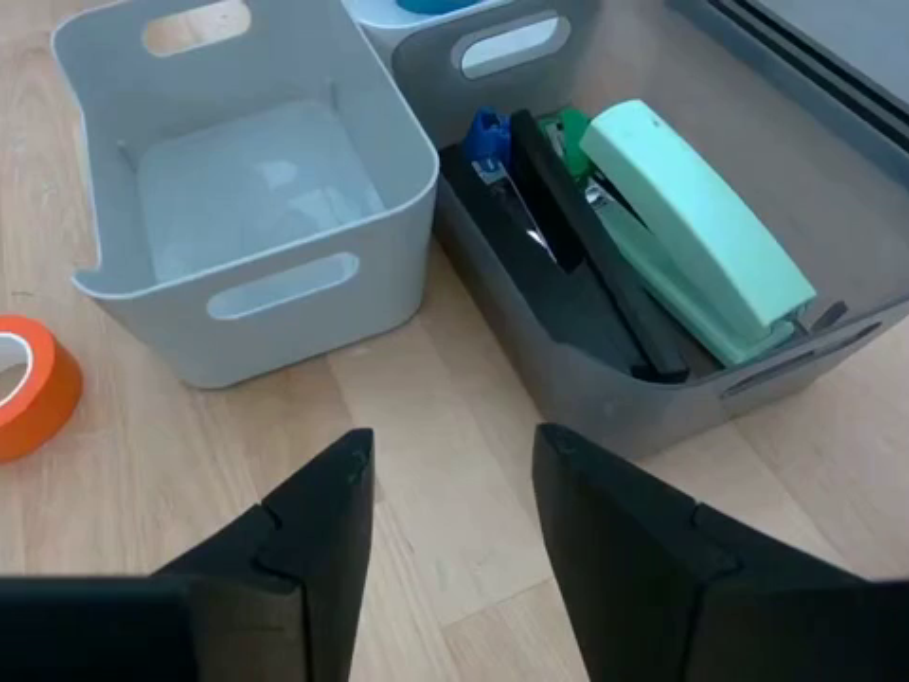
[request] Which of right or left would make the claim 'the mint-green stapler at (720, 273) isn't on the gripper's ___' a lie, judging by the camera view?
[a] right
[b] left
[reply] a
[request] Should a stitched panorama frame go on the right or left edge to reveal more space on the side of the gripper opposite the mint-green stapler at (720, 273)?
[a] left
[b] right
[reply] a
